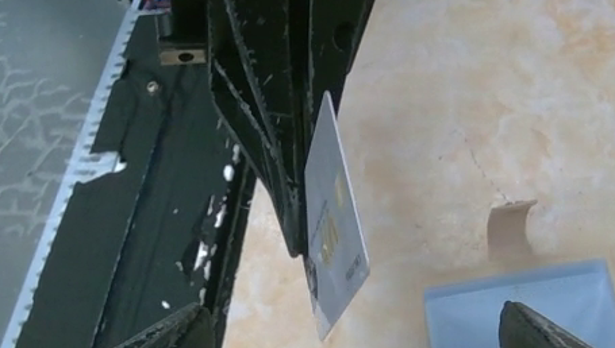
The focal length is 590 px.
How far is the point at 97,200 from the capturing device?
409mm

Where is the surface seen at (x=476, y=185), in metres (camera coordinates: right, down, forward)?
(0.101, 0.007, 0.340)

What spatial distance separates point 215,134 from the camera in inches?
16.43

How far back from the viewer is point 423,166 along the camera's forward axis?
35.8cm

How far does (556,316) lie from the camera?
27.7 centimetres

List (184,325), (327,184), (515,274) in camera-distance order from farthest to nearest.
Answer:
(515,274), (327,184), (184,325)

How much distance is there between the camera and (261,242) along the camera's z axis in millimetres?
363

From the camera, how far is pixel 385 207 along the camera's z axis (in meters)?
0.350

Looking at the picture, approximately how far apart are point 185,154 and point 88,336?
134mm

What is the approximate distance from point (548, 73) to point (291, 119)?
233mm

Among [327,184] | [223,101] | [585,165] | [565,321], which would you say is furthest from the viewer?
[585,165]

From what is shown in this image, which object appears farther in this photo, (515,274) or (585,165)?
(585,165)

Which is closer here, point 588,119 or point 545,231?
point 545,231

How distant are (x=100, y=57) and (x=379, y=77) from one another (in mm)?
226

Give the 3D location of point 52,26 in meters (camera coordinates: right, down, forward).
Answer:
(-0.211, -0.121, 0.527)

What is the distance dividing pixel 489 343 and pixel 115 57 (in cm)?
35.9

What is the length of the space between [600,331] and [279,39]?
208 mm

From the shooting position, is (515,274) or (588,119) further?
(588,119)

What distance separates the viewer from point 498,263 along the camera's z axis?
311mm

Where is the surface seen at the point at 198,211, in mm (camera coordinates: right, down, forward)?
(-70, 25, 388)

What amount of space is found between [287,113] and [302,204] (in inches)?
1.31

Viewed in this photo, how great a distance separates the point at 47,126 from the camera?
46.3 centimetres

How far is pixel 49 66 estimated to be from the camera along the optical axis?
19.65 inches
